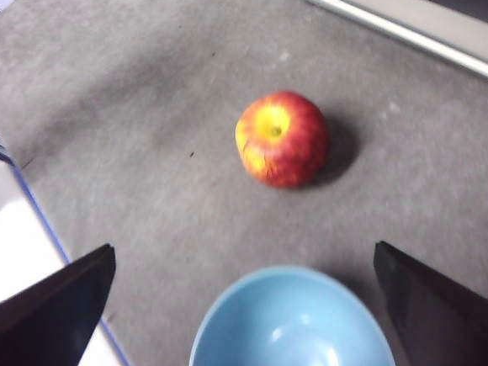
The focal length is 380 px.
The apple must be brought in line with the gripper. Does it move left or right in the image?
left

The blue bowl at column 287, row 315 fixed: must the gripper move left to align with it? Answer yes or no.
no

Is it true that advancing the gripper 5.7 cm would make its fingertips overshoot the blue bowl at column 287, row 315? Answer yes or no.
no

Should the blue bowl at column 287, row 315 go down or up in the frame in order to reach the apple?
up

